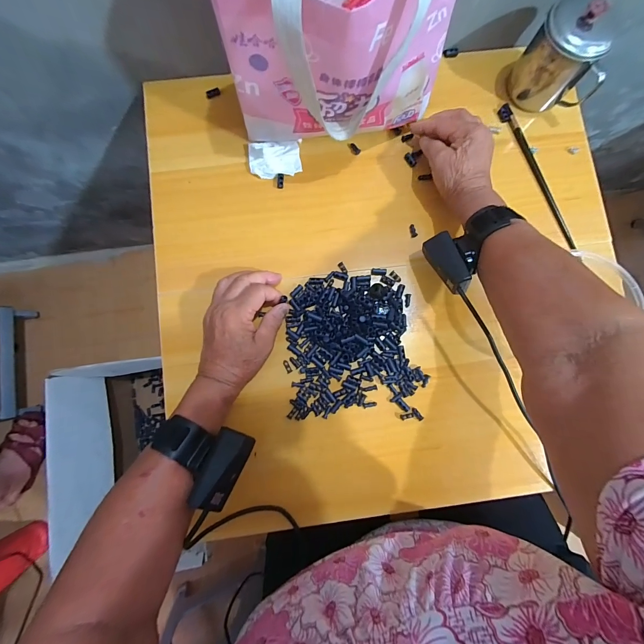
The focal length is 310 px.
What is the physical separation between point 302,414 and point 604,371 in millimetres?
282

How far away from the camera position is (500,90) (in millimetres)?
433

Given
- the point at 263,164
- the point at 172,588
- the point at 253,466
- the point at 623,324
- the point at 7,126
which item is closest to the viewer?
the point at 623,324

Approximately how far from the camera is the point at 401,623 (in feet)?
0.678

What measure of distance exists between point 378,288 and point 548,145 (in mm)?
321

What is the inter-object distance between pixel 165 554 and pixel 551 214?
57.0cm

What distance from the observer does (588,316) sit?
0.221m

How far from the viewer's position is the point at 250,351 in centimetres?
33.7

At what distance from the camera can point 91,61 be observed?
0.389 metres

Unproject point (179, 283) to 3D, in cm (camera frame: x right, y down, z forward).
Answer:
(-17.8, -4.8, 38.5)

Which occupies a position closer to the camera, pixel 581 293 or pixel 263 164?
pixel 581 293

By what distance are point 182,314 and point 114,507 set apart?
0.689ft

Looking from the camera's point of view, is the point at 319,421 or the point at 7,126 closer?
the point at 319,421

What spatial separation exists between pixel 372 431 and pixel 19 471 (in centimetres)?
92.4

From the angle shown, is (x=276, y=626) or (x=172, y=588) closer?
(x=276, y=626)

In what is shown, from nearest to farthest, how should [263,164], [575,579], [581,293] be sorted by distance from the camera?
[575,579]
[581,293]
[263,164]

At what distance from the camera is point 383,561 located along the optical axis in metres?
0.276

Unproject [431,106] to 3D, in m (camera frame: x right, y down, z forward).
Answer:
(0.157, -0.309, 0.444)

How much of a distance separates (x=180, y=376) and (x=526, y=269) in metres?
0.388

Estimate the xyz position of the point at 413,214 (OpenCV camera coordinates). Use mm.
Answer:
(120, -140, 405)

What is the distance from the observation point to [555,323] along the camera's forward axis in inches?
9.33

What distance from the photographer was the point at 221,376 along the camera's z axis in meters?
0.332

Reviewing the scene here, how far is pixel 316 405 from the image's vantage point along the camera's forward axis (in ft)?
1.234
